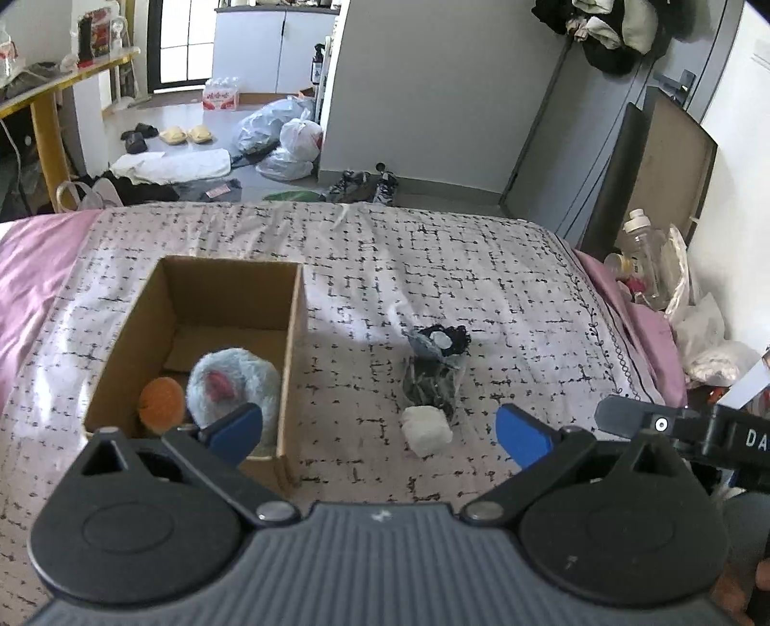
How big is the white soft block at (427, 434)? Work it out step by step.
True size ≈ 4.6 cm
Edges: (416, 406), (435, 453)
Apparent size = √((435 − 416)² + (453 − 406)²) = 51 px
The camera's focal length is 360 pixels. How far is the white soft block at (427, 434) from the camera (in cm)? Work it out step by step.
Depth = focal length × true size ÷ apparent size = 360 × 4.6 ÷ 51 = 32.5 cm
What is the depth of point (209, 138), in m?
1.579
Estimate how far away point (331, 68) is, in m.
1.177
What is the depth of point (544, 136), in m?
1.304
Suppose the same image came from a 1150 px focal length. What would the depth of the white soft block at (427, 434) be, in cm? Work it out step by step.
Depth = focal length × true size ÷ apparent size = 1150 × 4.6 ÷ 51 = 103.7 cm
